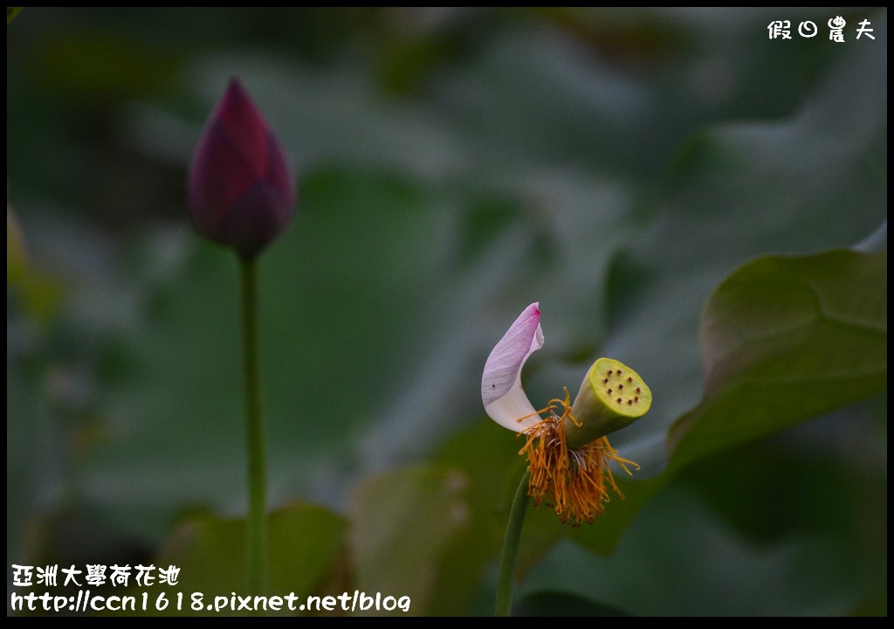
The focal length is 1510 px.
| the dark purple lotus bud @ (239,177) width, estimated | 56 millimeters. |
| the lotus flower @ (568,430) width, estimated | 65 millimeters. |
| the green seed pod @ (606,403) width, estimated | 28 millimeters. |
| the green flower stem @ (254,431) width, estimated | 9 millimeters. |
| farther target (the green seed pod @ (606,403), the green flower stem @ (254,431)) | The green flower stem. |
